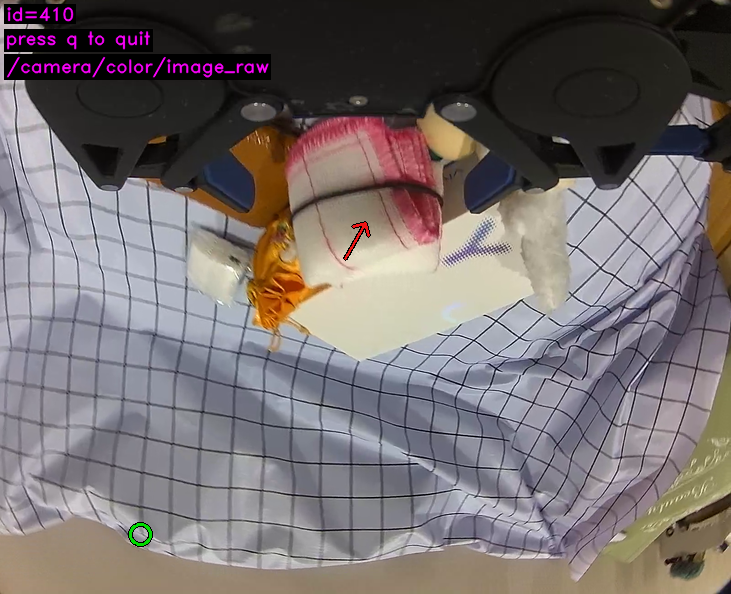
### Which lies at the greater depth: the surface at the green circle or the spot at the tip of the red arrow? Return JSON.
{"value": "surface at the green circle"}

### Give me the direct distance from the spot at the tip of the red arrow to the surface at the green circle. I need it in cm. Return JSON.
{"value_cm": 40.7}

